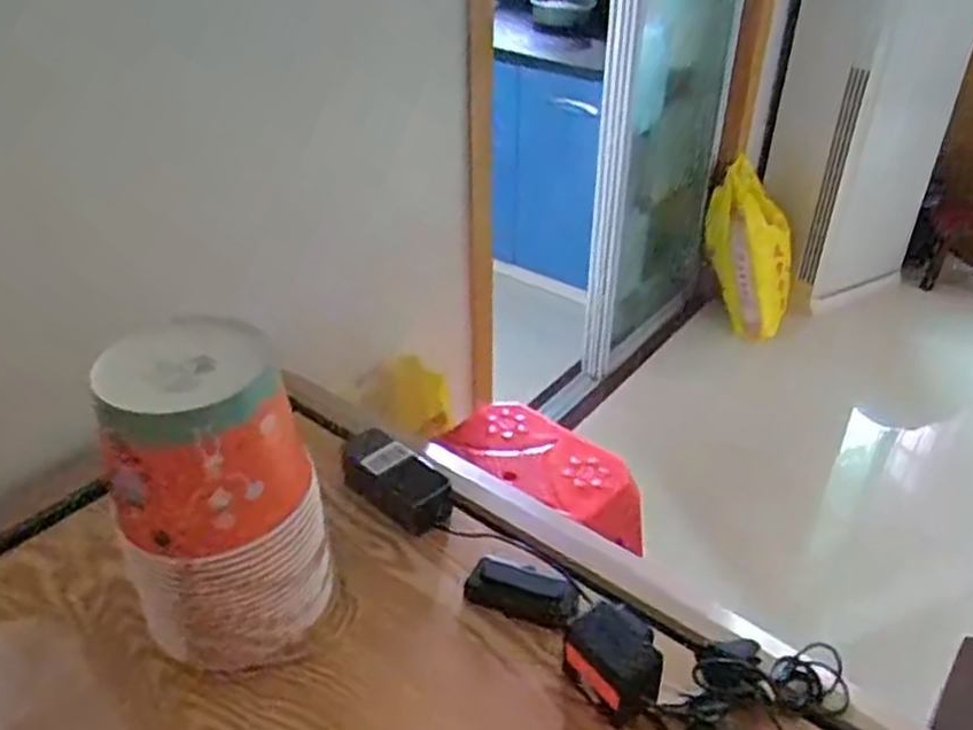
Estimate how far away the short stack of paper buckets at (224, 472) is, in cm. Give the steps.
Endpoints: (181, 317), (250, 668)
Real span ≈ 29.1 cm
Span in the image = √((250 - 181)² + (668 - 317)²) = 358 px
Focal length ≈ 820 px
Distance = focal length · real span / span in the image = 820 · 29.1 / 358 = 66.7 cm
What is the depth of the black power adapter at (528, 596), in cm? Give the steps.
Endpoints: (466, 579), (578, 610)
Real span ≈ 10.8 cm
Span in the image = √((578 - 466)² + (610 - 579)²) = 116 px
Distance = focal length · real span / span in the image = 820 · 10.8 / 116 = 76.3 cm
